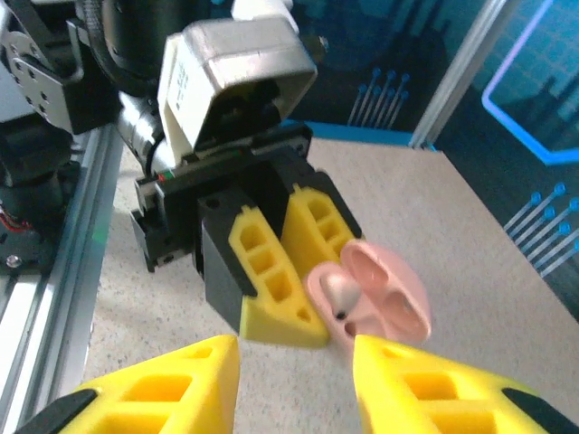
> Am I, at my fingertips, closer than 1 in to the earbud @ [342, 291]?
No
> Am I, at my fingertips, closer than 1 in to the pink case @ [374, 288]?
No
